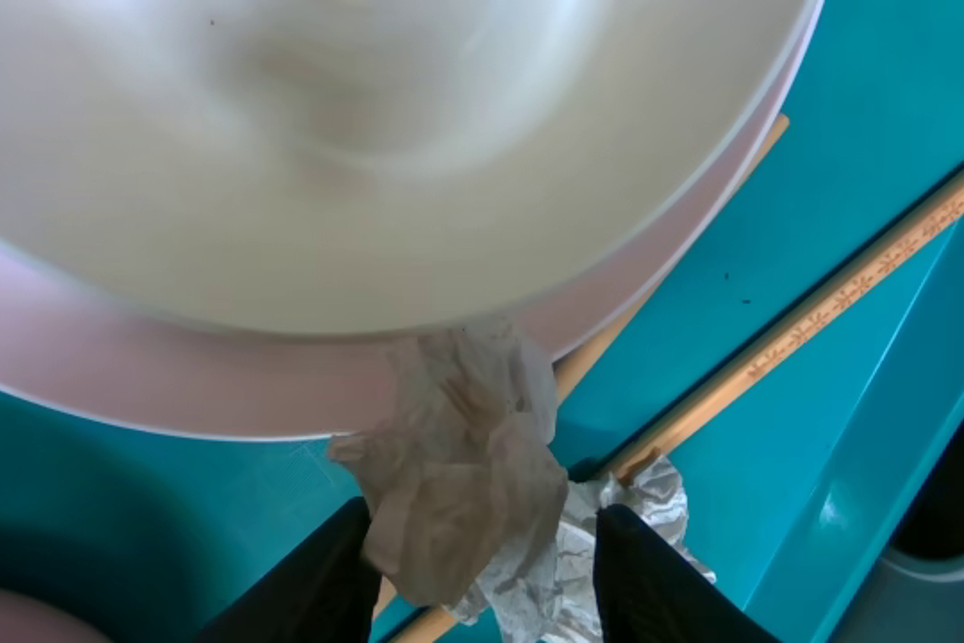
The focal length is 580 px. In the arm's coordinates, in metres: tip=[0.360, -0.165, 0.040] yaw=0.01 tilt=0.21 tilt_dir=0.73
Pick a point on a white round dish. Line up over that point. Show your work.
White round dish: at (365, 179)
Where the gripper would land: (485, 528)
Offset right in the image: about -0.018 m
Offset up in the image: about 0.052 m
Image right, in the arm's axes = (cos(yaw), sin(yaw)) = (cos(0.01), sin(0.01)) = (1.000, 0.010)
Image up, in the arm's axes = (-sin(yaw), cos(yaw)) = (-0.010, 1.000)
Move = offset right * image right + offset up * image up = -0.018 * (1.000, 0.010) + 0.052 * (-0.010, 1.000) = (-0.019, 0.052) m
Target = tip + move = (0.360, -0.165) + (-0.019, 0.052) = (0.341, -0.113) m
Distance to move = sqrt((-0.019)^2 + 0.052^2) = 0.055 m
Lined up already (within 0.02 m)? 0.055 >= 0.02, so no
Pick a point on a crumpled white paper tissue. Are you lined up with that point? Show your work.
Crumpled white paper tissue: at (454, 483)
Where the gripper would land: (485, 528)
Offset right in the image: about -0.006 m
Offset up in the image: about 0.014 m
Image right, in the arm's axes = (cos(yaw), sin(yaw)) = (cos(0.01), sin(0.01)) = (1.000, 0.010)
Image up, in the arm's axes = (-sin(yaw), cos(yaw)) = (-0.010, 1.000)
Move = offset right * image right + offset up * image up = -0.006 * (1.000, 0.010) + 0.014 * (-0.010, 1.000) = (-0.006, 0.014) m
Target = tip + move = (0.360, -0.165) + (-0.006, 0.014) = (0.354, -0.151) m
Distance to move = sqrt((-0.006)^2 + 0.014^2) = 0.015 m
Lined up (within 0.02 m)? 0.015 < 0.02, so yes
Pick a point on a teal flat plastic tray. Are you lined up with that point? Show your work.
Teal flat plastic tray: at (936, 90)
Where the gripper would land: (485, 528)
Offset right in the image: about 0.107 m
Offset up in the image: about 0.072 m
Image right, in the arm's axes = (cos(yaw), sin(yaw)) = (cos(0.01), sin(0.01)) = (1.000, 0.010)
Image up, in the arm's axes = (-sin(yaw), cos(yaw)) = (-0.010, 1.000)
Move = offset right * image right + offset up * image up = 0.107 * (1.000, 0.010) + 0.072 * (-0.010, 1.000) = (0.106, 0.073) m
Target = tip + move = (0.360, -0.165) + (0.106, 0.073) = (0.466, -0.092) m
Distance to move = sqrt(0.106^2 + 0.073^2) = 0.129 m
Lined up (within 0.02 m)? 0.129 >= 0.02, so no
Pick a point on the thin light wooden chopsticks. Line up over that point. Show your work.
Thin light wooden chopsticks: at (847, 286)
Where the gripper would land: (485, 528)
Offset right in the image: about 0.091 m
Offset up in the image: about 0.028 m
Image right, in the arm's axes = (cos(yaw), sin(yaw)) = (cos(0.01), sin(0.01)) = (1.000, 0.010)
Image up, in the arm's axes = (-sin(yaw), cos(yaw)) = (-0.010, 1.000)
Move = offset right * image right + offset up * image up = 0.091 * (1.000, 0.010) + 0.028 * (-0.010, 1.000) = (0.091, 0.029) m
Target = tip + move = (0.360, -0.165) + (0.091, 0.029) = (0.451, -0.136) m
Distance to move = sqrt(0.091^2 + 0.029^2) = 0.096 m
Lined up already (within 0.02 m)? 0.096 >= 0.02, so no
